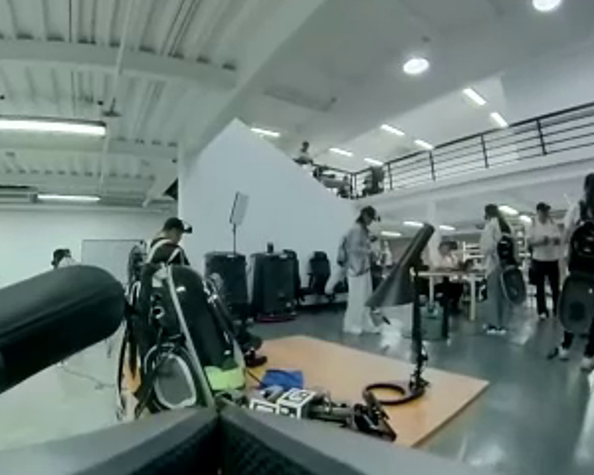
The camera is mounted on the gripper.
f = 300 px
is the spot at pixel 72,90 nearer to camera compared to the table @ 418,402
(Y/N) N
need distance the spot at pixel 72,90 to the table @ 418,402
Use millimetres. Around 3495 millimetres
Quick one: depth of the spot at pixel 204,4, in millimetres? Around 1754 millimetres
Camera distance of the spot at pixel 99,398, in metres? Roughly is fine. Around 2.00 metres
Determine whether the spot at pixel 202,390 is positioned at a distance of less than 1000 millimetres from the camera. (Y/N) Y
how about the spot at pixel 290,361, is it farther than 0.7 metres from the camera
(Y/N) Y
